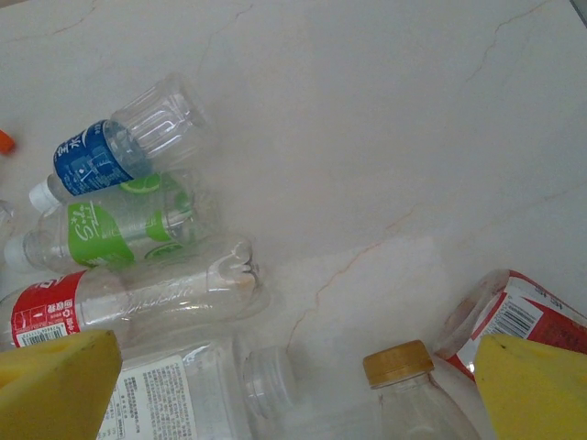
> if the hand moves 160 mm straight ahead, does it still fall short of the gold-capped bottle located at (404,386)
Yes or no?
no
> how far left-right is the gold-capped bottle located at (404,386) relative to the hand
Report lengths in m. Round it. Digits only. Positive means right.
0.06
